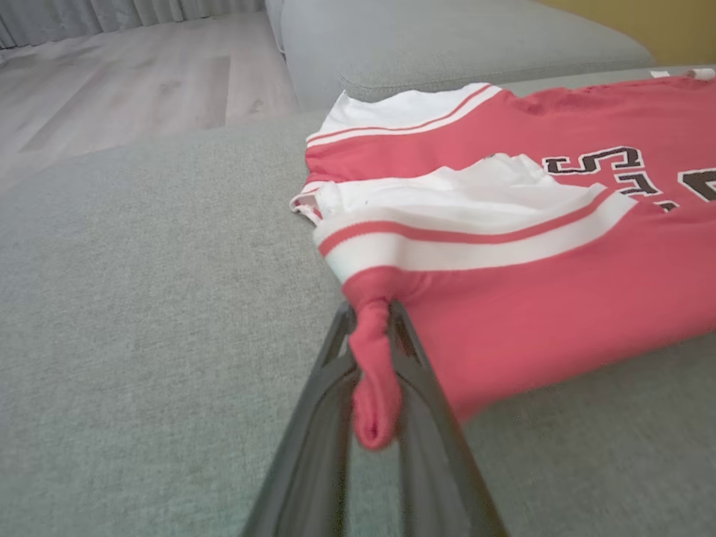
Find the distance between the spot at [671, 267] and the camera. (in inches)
5.5
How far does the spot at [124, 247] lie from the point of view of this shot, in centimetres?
21.0
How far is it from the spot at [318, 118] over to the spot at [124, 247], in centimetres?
19.6
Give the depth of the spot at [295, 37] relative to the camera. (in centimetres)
96.3
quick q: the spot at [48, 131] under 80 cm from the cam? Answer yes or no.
No.
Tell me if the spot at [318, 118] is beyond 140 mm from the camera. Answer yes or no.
Yes.
